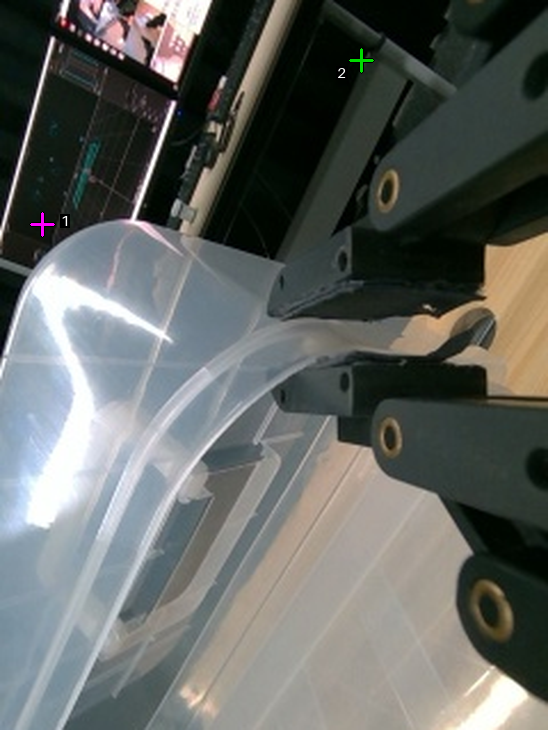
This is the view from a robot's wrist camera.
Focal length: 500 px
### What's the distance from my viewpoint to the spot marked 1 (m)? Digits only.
1.50

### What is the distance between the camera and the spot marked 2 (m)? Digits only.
1.54

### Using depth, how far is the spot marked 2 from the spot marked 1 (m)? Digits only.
1.09

